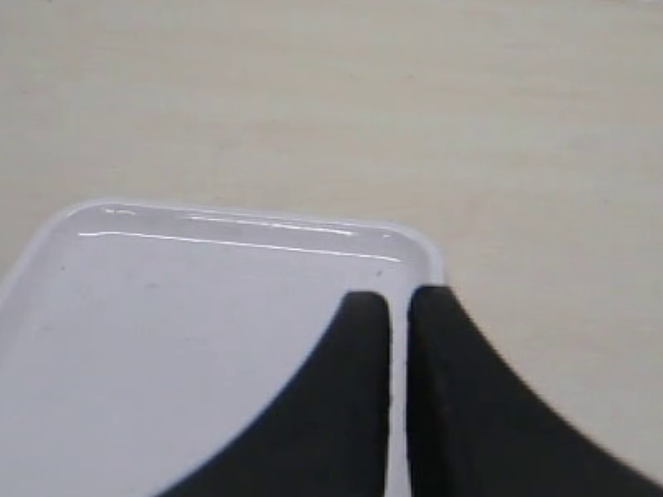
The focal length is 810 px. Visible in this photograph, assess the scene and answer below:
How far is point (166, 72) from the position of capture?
56.1 centimetres

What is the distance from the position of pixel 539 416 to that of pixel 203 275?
1.116ft

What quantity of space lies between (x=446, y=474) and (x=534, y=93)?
51.1cm

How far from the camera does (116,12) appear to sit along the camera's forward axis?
62.9 centimetres

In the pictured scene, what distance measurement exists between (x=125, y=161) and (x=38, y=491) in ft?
0.68

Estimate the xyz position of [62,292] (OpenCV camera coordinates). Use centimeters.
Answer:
(-12.8, 2.0, 40.1)

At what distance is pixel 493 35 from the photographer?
24.28 inches

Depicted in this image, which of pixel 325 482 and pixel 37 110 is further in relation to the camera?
pixel 37 110

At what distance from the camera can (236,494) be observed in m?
0.07

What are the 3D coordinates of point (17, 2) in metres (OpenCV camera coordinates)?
(-0.244, -0.192, 0.636)

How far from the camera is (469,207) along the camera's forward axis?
453mm

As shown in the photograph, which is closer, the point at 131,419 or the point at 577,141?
the point at 131,419

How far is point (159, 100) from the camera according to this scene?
1.746 feet

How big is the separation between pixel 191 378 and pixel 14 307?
0.09 meters

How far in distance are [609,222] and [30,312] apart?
11.82 inches

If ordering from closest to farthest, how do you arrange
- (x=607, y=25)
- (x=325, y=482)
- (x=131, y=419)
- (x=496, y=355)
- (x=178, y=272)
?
1. (x=325, y=482)
2. (x=496, y=355)
3. (x=131, y=419)
4. (x=178, y=272)
5. (x=607, y=25)

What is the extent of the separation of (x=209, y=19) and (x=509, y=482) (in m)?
0.60

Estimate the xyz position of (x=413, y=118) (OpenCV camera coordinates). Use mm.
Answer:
(53, -84, 524)

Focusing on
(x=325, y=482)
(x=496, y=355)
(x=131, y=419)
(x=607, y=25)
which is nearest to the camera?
(x=325, y=482)

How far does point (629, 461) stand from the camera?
0.34m

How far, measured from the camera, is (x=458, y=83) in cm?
56.1

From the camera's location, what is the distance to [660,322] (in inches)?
15.45

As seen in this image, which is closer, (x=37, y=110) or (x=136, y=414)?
(x=136, y=414)
